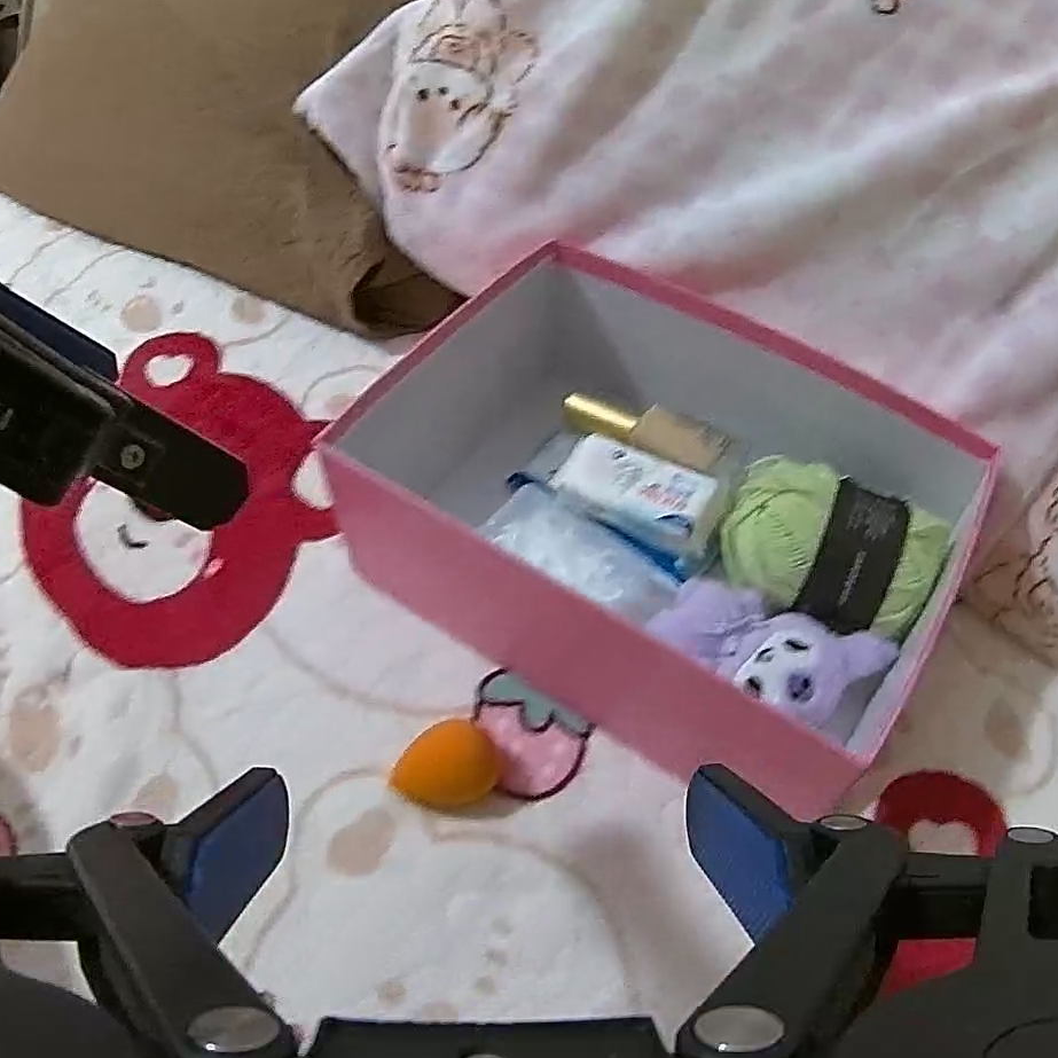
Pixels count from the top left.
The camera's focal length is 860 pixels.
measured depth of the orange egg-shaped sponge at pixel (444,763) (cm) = 39.0
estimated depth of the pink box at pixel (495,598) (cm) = 39.1
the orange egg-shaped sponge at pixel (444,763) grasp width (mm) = 47
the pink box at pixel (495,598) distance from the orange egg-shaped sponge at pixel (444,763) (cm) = 7.9
